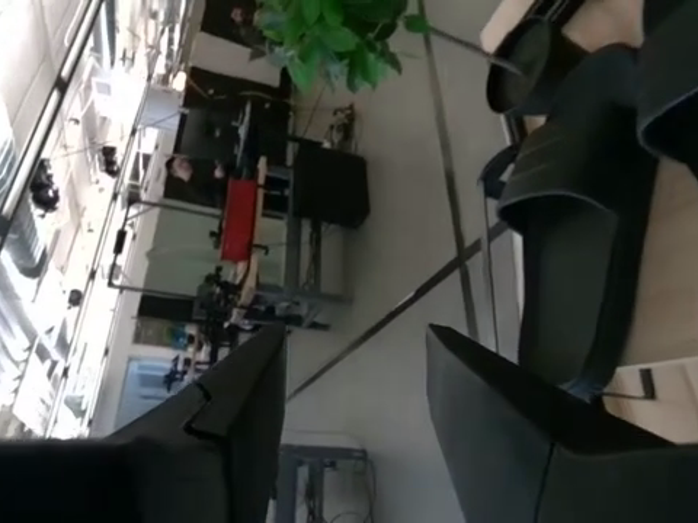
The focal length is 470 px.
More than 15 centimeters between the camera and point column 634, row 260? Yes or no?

Yes.

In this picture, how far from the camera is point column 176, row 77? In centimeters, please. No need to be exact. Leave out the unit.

466

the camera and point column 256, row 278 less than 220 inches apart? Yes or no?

Yes.

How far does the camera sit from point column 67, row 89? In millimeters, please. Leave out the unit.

3351

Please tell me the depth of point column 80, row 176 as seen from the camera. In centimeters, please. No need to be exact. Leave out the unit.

429

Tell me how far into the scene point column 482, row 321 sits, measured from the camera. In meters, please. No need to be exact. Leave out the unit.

2.25

